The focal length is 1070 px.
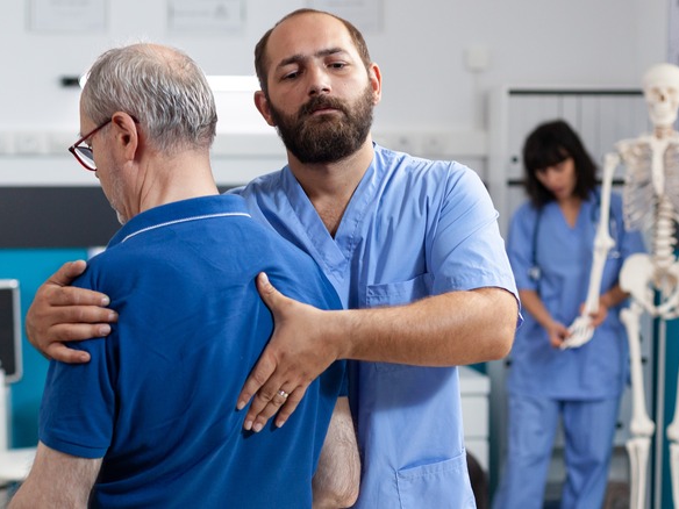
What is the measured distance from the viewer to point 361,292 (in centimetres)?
154

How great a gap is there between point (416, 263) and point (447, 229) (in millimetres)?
72

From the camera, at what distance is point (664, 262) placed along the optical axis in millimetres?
3599

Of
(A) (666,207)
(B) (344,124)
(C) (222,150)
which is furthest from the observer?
(C) (222,150)

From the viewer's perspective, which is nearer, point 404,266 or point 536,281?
point 404,266

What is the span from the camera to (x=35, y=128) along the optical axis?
14.4 ft

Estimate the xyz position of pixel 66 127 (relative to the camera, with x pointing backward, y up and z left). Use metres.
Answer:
(-4.40, 0.52, 1.12)

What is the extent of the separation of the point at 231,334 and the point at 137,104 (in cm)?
28

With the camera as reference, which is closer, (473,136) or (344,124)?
(344,124)

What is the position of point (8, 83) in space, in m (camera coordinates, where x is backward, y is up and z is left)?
(-4.38, 0.70, 1.36)

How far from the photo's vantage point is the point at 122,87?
1213 millimetres

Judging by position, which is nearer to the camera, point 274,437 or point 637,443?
point 274,437

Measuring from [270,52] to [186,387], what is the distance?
58cm

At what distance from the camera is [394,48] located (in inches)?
182

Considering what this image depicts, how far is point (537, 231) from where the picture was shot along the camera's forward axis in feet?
13.4

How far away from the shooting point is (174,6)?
446cm

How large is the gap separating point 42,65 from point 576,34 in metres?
2.29

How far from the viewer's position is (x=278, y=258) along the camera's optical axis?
1237mm

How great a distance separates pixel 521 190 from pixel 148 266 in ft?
11.5

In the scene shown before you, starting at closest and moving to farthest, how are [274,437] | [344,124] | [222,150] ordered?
1. [274,437]
2. [344,124]
3. [222,150]

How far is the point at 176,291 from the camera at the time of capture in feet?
3.76

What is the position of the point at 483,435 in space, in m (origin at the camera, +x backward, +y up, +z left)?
(-4.10, -0.69, -0.55)

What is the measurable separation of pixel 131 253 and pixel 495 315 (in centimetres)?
49
